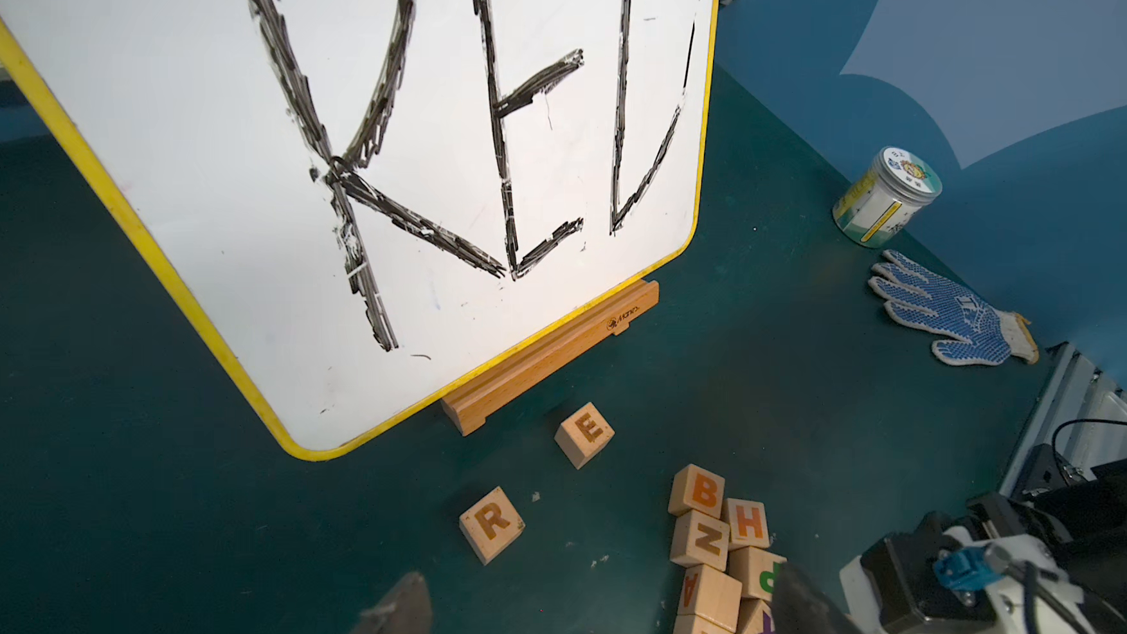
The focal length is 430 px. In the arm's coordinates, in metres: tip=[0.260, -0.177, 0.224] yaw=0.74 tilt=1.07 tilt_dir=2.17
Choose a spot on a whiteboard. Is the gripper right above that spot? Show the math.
Whiteboard: pixel (380, 117)
Going straight down, the gripper lands at: (509, 605)
Gap right in the image ≈ -0.091 m
Gap up in the image ≈ 0.163 m
Image right, in the arm's axes = (cos(yaw), sin(yaw)) = (cos(0.74), sin(0.74)) = (0.738, 0.674)
Image up, in the arm's axes = (-sin(yaw), cos(yaw)) = (-0.674, 0.738)
Move = gap right × image right + gap up × image up = -0.091 × (0.738, 0.674) + 0.163 × (-0.674, 0.738) = (-0.177, 0.059) m
New position = tip + move = (0.260, -0.177) + (-0.177, 0.059) = (0.083, -0.118) m
Length of the move = √((-0.177)² + 0.059²) = 0.187 m
Lined up (within 0.02 m)? 0.187 ≥ 0.02, so no
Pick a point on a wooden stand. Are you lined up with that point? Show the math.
Wooden stand: pixel (499, 386)
Going straight down, the gripper lands at: (509, 605)
Gap right in the image ≈ -0.023 m
Gap up in the image ≈ 0.109 m
Image right, in the arm's axes = (cos(yaw), sin(yaw)) = (cos(0.74), sin(0.74)) = (0.738, 0.674)
Image up, in the arm's axes = (-sin(yaw), cos(yaw)) = (-0.674, 0.738)
Move = gap right × image right + gap up × image up = -0.023 × (0.738, 0.674) + 0.109 × (-0.674, 0.738) = (-0.090, 0.065) m
New position = tip + move = (0.260, -0.177) + (-0.090, 0.065) = (0.170, -0.112) m
Length of the move = √((-0.090)² + 0.065²) = 0.111 m
Lined up (within 0.02 m)? 0.111 ≥ 0.02, so no
